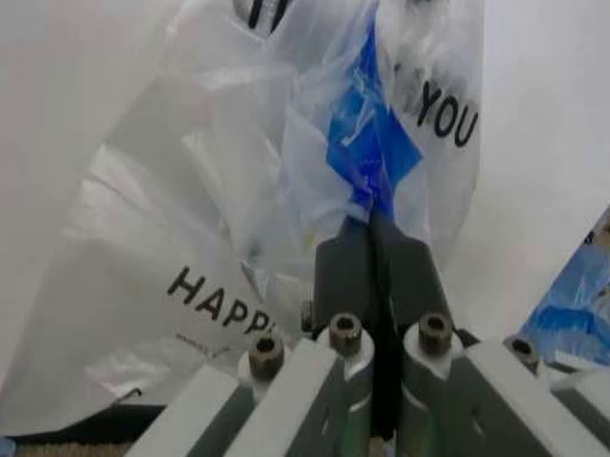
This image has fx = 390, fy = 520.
Question: Quick one: depth of pixel column 576, row 236? In centimetres, please. Return JSON.
Answer: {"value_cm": 59.5}

Question: Of pixel column 514, row 118 and pixel column 7, row 24, which lies nearer to the camera? Return JSON.
Answer: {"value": "pixel column 7, row 24"}

Question: So how far away from us is pixel column 49, row 140 in this picture? In centimetres, please. Return JSON.
Answer: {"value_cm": 32.0}

Question: How far would I have to move to get from pixel column 7, row 24 to pixel column 250, row 40 in a straight line? In centimetres, please. Return JSON.
Answer: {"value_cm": 16.3}

Question: Camera distance of pixel column 250, row 40? In centimetres, please. Return JSON.
Answer: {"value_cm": 29.2}

Question: distance from camera to pixel column 69, row 79? In centimetres, please. Return JSON.
Answer: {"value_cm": 30.4}

